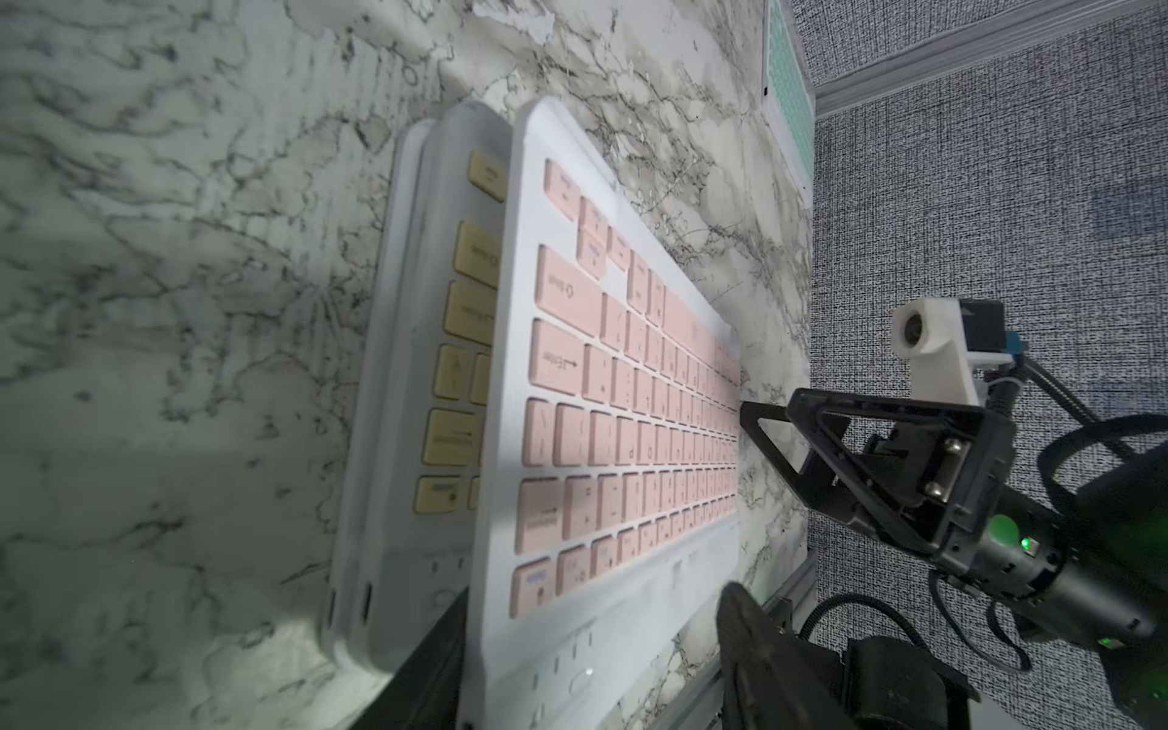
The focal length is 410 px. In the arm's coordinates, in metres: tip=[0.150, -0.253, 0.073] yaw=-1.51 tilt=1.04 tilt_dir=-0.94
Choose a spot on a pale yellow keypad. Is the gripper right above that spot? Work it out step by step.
Pale yellow keypad: pixel (452, 429)
Going straight down, the gripper lands at: (567, 591)
Gap right in the picture ≈ -0.008 m
Gap up in the picture ≈ 0.036 m
Picture right, in the arm's axes = (cos(yaw), sin(yaw)) = (cos(-1.51), sin(-1.51)) = (0.061, -0.998)
Picture up, in the arm's axes = (-sin(yaw), cos(yaw)) = (0.998, 0.061)
Move = gap right × picture right + gap up × picture up = -0.008 × (0.061, -0.998) + 0.036 × (0.998, 0.061) = (0.035, 0.010) m
Target = tip + move = (0.150, -0.253) + (0.035, 0.010) = (0.185, -0.243) m
Length of the move = √(0.035² + 0.010²) = 0.036 m
Lined up (within 0.02 m)? 0.036 ≥ 0.02, so no
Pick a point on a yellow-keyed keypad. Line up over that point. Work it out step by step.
Yellow-keyed keypad: pixel (476, 247)
Going straight down, the gripper lands at: (567, 591)
Gap right in the picture ≈ -0.002 m
Gap up in the picture ≈ 0.085 m
Picture right, in the arm's axes = (cos(yaw), sin(yaw)) = (cos(-1.51), sin(-1.51)) = (0.061, -0.998)
Picture up, in the arm's axes = (-sin(yaw), cos(yaw)) = (0.998, 0.061)
Move = gap right × picture right + gap up × picture up = -0.002 × (0.061, -0.998) + 0.085 × (0.998, 0.061) = (0.085, 0.007) m
Target = tip + move = (0.150, -0.253) + (0.085, 0.007) = (0.235, -0.246) m
Length of the move = √(0.085² + 0.007²) = 0.085 m
Lined up before the move (within 0.02 m)? 0.085 ≥ 0.02, so no
